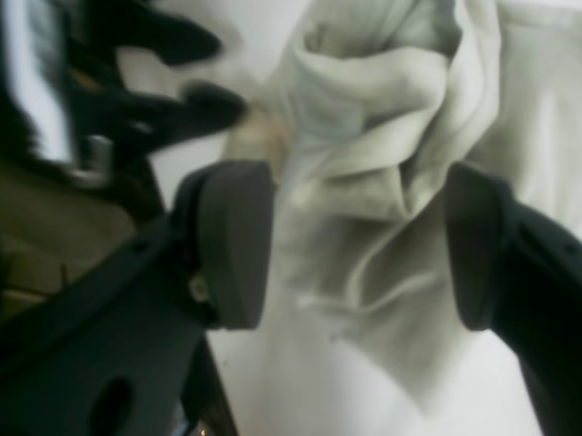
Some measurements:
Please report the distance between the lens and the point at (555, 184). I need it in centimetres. The point at (555, 184) sits about 17.7 cm away.
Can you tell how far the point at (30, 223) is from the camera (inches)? 31.3 in from the camera.
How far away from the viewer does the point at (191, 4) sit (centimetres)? 45.1 cm.
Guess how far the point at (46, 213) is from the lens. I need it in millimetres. It's about 808 mm away.
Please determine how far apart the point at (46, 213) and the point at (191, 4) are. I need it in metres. Straight line: 0.537 m.
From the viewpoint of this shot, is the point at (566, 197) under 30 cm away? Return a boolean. True
